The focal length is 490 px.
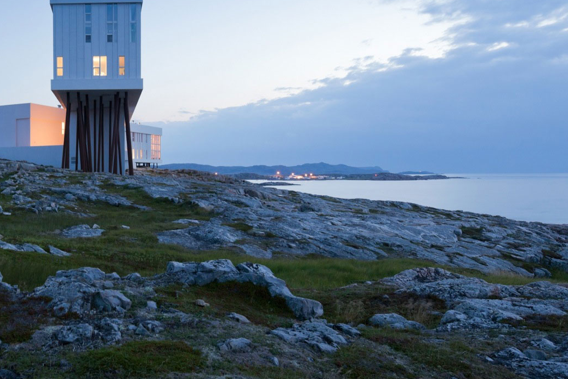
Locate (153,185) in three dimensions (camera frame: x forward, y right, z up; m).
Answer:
(45.37, -11.80, 0.38)

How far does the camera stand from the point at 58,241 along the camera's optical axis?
22.0m

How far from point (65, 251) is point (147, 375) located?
13767 millimetres

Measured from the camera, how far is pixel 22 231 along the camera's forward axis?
25792 millimetres

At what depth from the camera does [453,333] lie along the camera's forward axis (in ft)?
40.8

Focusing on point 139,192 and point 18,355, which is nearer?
point 18,355

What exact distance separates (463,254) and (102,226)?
910 inches

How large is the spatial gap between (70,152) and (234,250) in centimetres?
4263

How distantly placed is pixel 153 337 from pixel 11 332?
2591 mm

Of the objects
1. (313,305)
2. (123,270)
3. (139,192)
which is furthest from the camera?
(139,192)

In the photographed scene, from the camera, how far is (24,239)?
21.6 metres

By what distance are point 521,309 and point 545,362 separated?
4.84 meters

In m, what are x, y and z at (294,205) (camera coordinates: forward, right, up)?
(46.99, 1.03, -1.53)

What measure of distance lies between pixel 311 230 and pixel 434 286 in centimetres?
1628

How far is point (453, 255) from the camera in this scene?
106ft

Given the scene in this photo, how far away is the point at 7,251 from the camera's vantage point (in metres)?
16.6

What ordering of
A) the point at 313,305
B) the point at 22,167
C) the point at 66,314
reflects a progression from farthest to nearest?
the point at 22,167, the point at 313,305, the point at 66,314

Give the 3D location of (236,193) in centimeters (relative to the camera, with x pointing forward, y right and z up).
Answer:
(4816, -452, -39)

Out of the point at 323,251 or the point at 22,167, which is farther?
the point at 22,167

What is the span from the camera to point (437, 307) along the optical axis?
605 inches

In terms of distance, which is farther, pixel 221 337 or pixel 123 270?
pixel 123 270

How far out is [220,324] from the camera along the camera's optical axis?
10649mm

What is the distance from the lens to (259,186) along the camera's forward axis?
6292 cm
